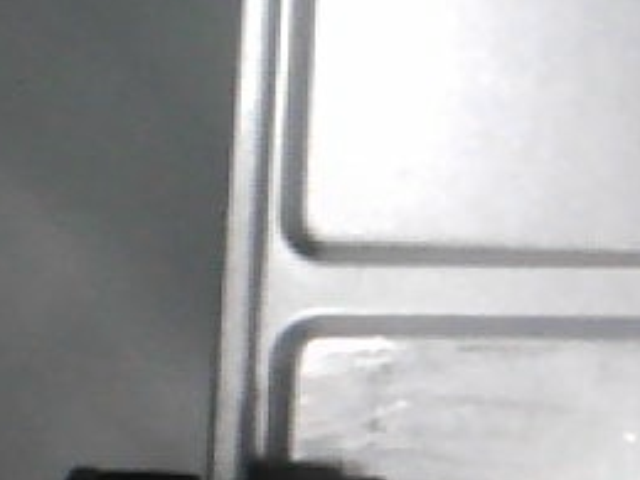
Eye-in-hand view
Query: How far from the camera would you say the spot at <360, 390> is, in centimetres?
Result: 15.4 centimetres.
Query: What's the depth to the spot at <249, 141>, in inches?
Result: 5.4 inches.
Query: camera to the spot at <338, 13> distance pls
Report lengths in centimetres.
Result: 15.1 centimetres.
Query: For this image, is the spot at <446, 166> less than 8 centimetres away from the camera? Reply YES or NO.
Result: NO.
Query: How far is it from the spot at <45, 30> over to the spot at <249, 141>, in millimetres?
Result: 868 millimetres.
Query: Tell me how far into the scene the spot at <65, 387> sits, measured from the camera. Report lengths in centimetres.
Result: 94.4 centimetres.
